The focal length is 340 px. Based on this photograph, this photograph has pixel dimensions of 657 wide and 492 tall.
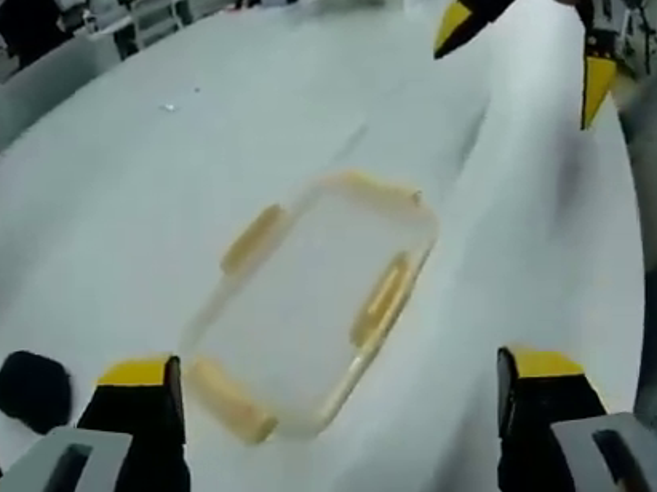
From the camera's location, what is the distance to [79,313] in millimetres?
230

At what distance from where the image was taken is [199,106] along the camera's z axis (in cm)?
43.1

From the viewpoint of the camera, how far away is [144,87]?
553 mm

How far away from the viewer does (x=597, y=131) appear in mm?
278

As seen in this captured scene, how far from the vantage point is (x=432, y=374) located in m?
0.175

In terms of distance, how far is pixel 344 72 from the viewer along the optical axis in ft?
1.396

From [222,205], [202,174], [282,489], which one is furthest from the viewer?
[202,174]

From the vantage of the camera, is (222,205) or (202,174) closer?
(222,205)

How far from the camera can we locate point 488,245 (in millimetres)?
220

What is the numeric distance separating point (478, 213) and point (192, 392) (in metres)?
0.234

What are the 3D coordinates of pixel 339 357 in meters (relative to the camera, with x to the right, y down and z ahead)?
(0.006, 0.065, 0.190)

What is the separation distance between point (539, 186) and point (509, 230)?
63 mm

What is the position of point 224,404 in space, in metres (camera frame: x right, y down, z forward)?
(-0.060, 0.094, 0.177)

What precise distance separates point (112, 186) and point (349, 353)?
1.079 feet

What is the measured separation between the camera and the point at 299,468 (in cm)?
15.2

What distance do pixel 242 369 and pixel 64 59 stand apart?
1.058 m

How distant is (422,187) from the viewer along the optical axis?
265 mm

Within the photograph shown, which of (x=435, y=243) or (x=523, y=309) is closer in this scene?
(x=523, y=309)

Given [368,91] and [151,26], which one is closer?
[368,91]

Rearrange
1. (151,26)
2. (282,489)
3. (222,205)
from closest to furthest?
(282,489) → (222,205) → (151,26)

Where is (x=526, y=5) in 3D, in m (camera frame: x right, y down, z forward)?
(0.560, -0.652, 0.650)

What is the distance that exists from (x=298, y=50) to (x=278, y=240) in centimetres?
42.5

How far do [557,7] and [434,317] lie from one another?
3.497 feet
